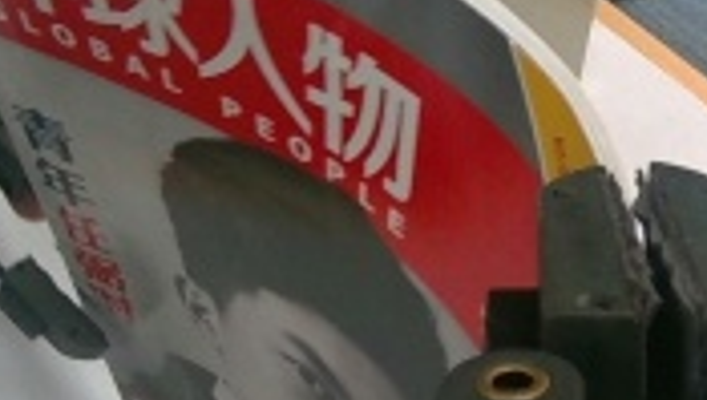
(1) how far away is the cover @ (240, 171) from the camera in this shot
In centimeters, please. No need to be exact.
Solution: 20 centimeters.
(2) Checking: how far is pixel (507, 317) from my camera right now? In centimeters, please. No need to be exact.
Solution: 9 centimeters.
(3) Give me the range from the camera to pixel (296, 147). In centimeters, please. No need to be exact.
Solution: 18 centimeters.
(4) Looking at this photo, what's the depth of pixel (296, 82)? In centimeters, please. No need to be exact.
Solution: 17 centimeters.
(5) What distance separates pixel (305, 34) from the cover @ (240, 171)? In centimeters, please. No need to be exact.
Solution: 5 centimeters.
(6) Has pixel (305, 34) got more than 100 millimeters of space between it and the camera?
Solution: Yes.
